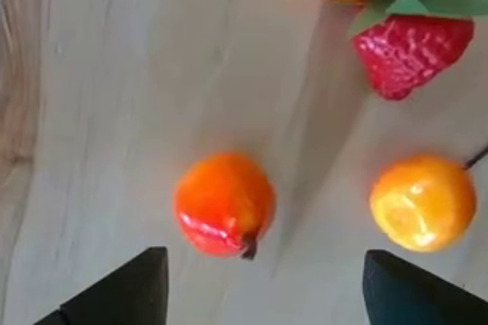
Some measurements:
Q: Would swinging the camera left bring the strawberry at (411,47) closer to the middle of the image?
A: no
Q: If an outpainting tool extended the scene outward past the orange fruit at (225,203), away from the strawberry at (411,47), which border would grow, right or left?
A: left
